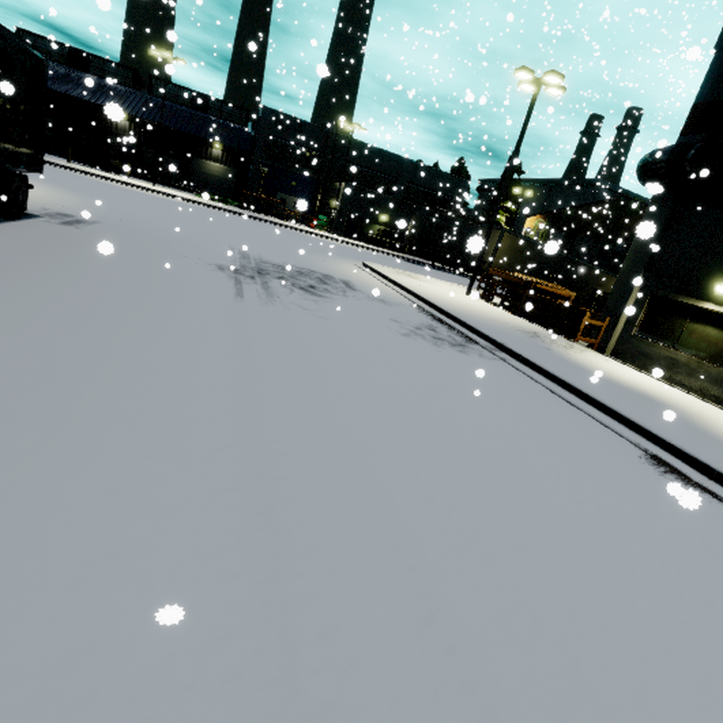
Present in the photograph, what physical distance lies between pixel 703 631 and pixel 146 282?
32.0 ft

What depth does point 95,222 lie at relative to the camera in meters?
14.2

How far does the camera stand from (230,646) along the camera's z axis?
234 cm

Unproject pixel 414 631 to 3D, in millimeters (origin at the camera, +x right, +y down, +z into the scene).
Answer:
(340, 1700, 2710)

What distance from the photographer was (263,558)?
296cm

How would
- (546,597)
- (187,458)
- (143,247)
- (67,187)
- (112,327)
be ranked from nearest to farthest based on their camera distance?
(546,597), (187,458), (112,327), (143,247), (67,187)

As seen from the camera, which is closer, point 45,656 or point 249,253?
point 45,656

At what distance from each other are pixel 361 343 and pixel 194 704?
7114 mm

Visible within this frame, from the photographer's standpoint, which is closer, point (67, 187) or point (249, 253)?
point (249, 253)

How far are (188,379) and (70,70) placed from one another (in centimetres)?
5758

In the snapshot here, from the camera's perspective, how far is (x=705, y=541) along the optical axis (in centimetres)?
472

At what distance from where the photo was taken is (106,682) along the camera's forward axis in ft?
6.73

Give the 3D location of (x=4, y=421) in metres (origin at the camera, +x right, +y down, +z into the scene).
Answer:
(-2.90, 0.49, 3.68)

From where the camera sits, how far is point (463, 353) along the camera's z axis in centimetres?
1050

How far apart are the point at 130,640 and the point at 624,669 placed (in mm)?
3048

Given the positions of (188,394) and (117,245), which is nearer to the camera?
(188,394)

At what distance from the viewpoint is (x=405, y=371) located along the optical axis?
7861mm

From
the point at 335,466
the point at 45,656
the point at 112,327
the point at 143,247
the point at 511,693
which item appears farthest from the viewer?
the point at 143,247

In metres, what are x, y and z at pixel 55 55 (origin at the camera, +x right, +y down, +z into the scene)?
(-31.76, -31.88, 47.30)

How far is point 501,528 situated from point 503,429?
259 centimetres

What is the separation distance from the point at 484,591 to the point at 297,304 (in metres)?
8.53

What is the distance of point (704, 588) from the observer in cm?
386

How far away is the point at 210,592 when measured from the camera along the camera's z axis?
2611mm
